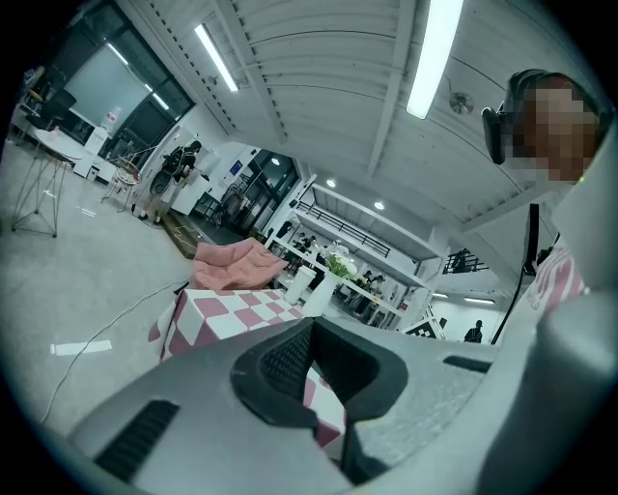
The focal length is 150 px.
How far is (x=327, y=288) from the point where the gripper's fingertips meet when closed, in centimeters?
56.7

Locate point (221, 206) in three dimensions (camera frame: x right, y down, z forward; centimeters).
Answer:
(-283.0, -127.2, 416.4)

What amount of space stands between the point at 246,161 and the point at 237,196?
3.978 ft

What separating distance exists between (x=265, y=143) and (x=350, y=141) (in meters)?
2.02

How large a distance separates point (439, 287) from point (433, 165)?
17.858 feet

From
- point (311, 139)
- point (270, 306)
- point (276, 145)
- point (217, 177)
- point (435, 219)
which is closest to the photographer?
point (270, 306)

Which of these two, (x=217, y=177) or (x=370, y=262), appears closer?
(x=370, y=262)

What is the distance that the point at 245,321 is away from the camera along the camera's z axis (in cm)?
34.1

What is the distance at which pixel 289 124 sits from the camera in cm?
228.4

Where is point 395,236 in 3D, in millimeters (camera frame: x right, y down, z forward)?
(1130, -131, 1780)

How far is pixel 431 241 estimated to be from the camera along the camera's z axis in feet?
6.55

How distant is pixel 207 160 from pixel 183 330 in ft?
13.89

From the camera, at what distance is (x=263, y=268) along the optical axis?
149.5cm

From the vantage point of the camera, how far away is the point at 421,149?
4.627ft

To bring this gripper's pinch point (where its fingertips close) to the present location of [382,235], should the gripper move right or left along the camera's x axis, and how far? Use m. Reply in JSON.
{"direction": "right", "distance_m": 1.049}

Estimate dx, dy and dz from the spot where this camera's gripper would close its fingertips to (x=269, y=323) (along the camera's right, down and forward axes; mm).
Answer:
(-130, 181, 294)

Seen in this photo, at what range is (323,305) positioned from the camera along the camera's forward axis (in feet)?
2.13

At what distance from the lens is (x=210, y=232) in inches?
134.91

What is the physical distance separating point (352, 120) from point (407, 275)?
2157mm

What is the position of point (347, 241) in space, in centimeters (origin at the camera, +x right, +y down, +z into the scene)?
(42.6, -5.8, 166.1)

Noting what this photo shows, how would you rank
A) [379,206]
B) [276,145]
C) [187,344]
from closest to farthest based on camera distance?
[187,344]
[276,145]
[379,206]

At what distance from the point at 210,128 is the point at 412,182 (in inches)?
183.11

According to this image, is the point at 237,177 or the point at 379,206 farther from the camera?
the point at 379,206

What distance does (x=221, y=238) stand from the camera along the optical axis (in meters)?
3.64

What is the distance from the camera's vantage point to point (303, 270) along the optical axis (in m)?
0.68

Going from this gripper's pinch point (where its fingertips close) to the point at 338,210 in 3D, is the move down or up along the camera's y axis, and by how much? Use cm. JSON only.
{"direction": "up", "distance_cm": 59.5}

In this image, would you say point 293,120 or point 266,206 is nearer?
point 293,120
